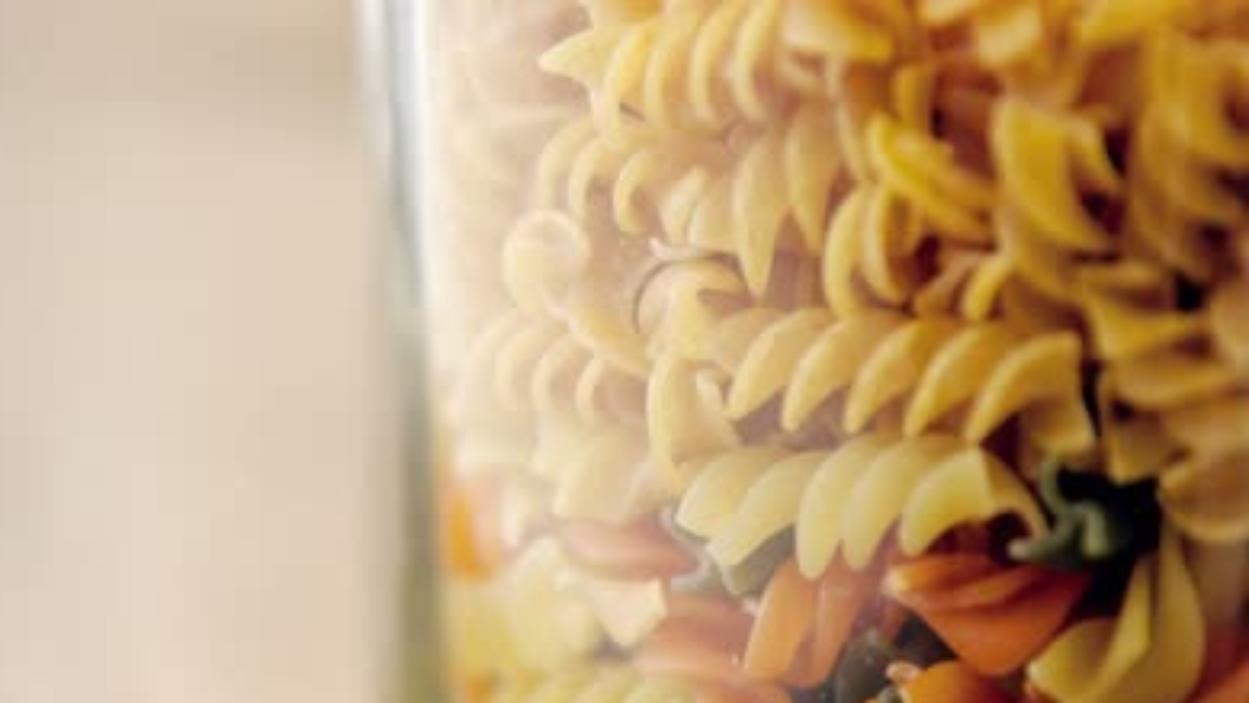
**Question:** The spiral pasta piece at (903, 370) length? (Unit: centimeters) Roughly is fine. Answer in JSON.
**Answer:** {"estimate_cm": 4}

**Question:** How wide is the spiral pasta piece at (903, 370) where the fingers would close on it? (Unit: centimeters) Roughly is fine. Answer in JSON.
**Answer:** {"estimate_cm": 1}

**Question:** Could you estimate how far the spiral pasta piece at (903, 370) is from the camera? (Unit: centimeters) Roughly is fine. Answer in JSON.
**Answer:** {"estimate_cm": 33}

